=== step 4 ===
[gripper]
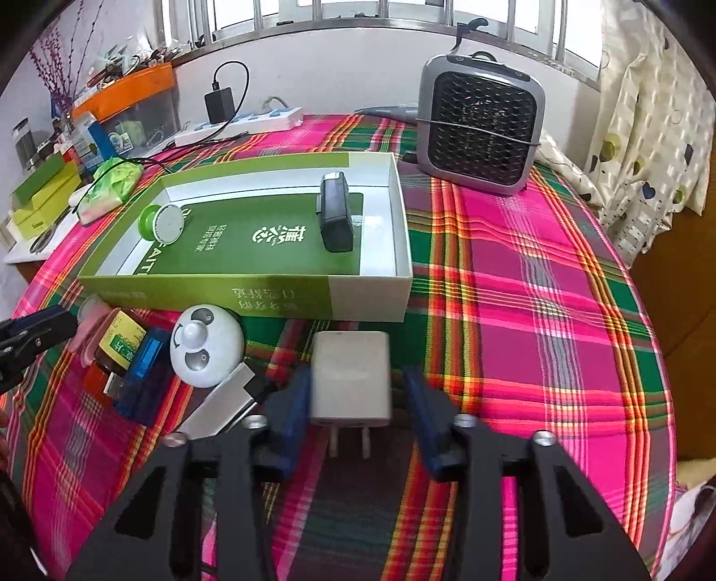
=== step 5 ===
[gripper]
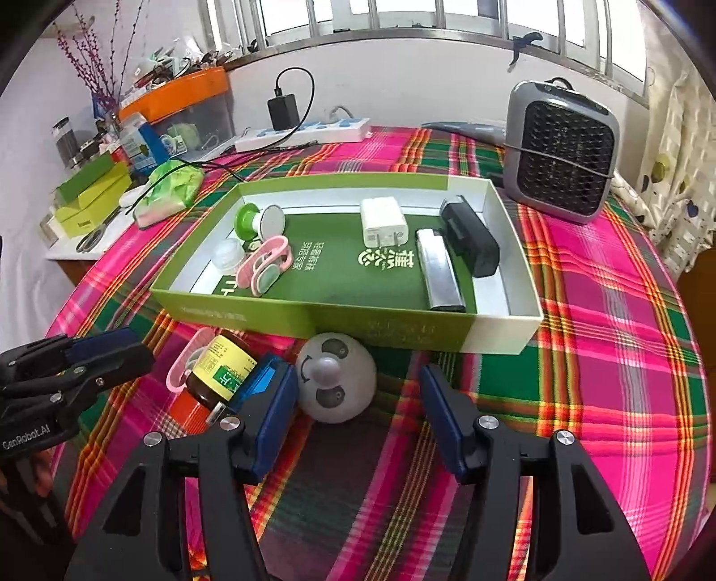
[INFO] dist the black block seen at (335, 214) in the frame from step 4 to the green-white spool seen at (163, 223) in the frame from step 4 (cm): 14.3
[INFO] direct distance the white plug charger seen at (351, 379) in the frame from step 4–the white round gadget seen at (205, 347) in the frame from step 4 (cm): 7.1
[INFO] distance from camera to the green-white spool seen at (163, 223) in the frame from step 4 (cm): 17.4
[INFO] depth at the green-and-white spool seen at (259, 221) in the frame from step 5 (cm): 20.0
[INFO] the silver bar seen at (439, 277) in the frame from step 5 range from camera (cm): 16.4
